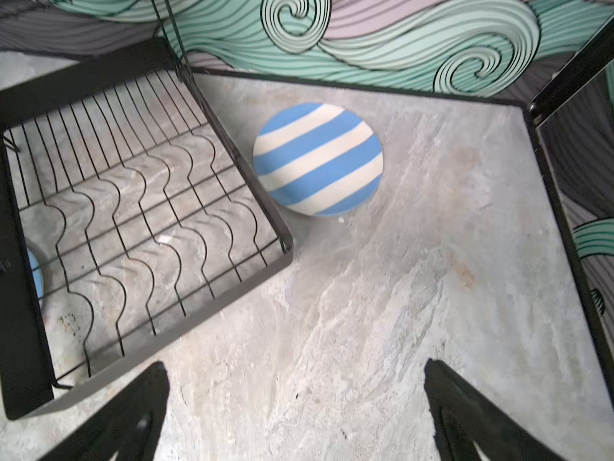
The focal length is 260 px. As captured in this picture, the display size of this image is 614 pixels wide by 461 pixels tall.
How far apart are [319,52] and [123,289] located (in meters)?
0.47

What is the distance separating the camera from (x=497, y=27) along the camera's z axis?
41.5cm

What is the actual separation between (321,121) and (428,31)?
219 mm

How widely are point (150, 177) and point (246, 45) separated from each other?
0.953 ft

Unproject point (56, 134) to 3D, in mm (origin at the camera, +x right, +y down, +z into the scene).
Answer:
(-379, -136, 372)

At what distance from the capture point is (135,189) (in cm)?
34.5

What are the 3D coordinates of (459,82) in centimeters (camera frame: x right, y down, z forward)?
(28.4, -26.1, 49.7)

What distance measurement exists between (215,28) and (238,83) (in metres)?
0.09

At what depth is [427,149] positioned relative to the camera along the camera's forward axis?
0.43m

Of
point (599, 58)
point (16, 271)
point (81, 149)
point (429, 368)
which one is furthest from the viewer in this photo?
point (599, 58)

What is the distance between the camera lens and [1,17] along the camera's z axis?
17.72 inches

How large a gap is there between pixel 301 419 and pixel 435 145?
0.42m

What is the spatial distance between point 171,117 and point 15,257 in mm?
256

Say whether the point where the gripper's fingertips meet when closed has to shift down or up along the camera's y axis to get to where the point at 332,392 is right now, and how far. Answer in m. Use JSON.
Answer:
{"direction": "down", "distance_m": 0.118}

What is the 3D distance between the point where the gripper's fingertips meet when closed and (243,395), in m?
0.23

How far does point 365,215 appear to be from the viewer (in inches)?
14.83

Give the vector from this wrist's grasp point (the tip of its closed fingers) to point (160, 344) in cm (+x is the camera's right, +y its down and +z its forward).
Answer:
(-14.3, 5.9, 16.1)

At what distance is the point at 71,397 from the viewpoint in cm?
22.3

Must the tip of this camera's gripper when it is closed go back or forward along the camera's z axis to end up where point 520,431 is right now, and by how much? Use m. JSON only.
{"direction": "back", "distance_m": 0.040}

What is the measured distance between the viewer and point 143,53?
401 mm

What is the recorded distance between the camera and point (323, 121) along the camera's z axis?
17.00 inches

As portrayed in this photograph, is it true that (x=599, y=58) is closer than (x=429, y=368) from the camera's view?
No

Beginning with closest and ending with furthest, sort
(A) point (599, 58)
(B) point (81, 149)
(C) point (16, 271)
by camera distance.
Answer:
(C) point (16, 271) → (B) point (81, 149) → (A) point (599, 58)

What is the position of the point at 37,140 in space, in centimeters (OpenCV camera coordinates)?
(-40.5, -12.7, 36.8)

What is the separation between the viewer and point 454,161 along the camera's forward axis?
42.4 centimetres

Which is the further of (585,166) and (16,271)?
(585,166)
